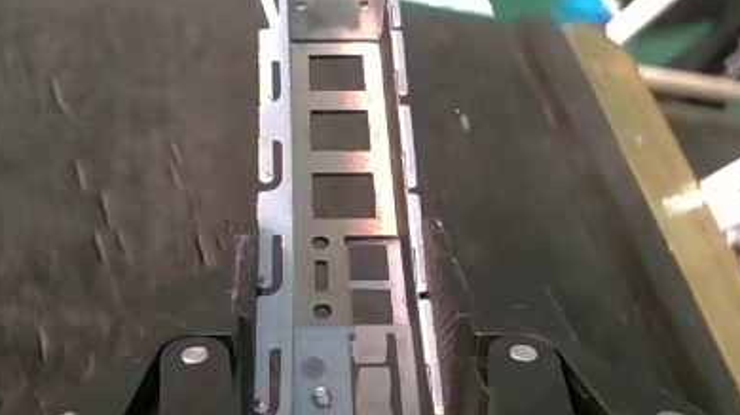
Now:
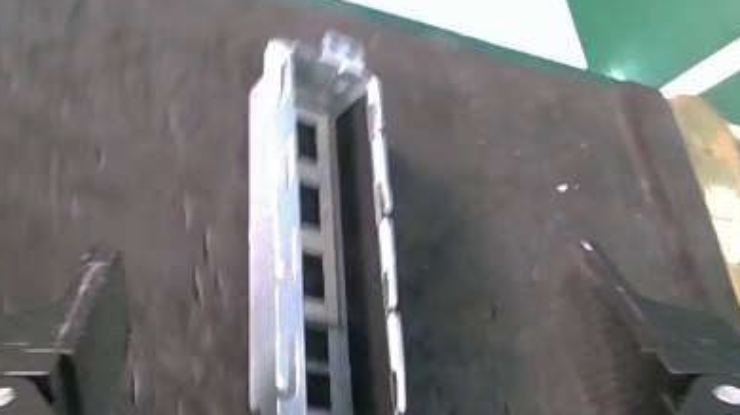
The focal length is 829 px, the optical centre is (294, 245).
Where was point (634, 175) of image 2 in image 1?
[537, 104]
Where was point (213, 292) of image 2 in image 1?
[115, 249]
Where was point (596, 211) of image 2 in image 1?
[501, 140]
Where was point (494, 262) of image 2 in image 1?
hidden
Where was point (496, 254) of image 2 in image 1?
hidden
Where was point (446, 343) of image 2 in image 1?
hidden
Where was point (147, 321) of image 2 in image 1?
[49, 281]
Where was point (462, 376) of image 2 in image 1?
hidden
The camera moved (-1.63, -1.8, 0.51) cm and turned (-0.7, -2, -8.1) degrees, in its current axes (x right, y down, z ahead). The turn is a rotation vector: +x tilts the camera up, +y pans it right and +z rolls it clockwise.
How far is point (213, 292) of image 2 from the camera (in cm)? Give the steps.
Same point in image 1: (115, 249)
Lens distortion: small
Corrected for the turn = (115, 249) rotated by (0.7, 2, 8.1) degrees = (147, 216)
Shift in y = 216 − 292 = -76 px
Pixels from centre = 216 − 245 = -29 px
Depth = (focal length × move down − pixels from centre × move ahead) ÷ shift = (829 × (-1.8) − (-29) × 0.51) ÷ (-76) = (-1492.2 − (-14.79)) ÷ (-76) = -1477.41 ÷ (-76) = 19.4 cm
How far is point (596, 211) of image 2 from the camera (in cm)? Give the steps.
Same point in image 1: (501, 140)
Lens distortion: small
Corrected for the turn = (501, 140) rotated by (0.7, 2, 8.1) degrees = (546, 161)
Shift in x = 546 − 596 = -50 px
Pixels from centre = 546 − 294 = 252 px
Depth = (focal length × move right − pixels from centre × move ahead) ÷ shift = (829 × (-1.63) − 252 × 0.51) ÷ (-50) = (-1351.27 − 128.52) ÷ (-50) = -1479.79 ÷ (-50) = 29.6 cm
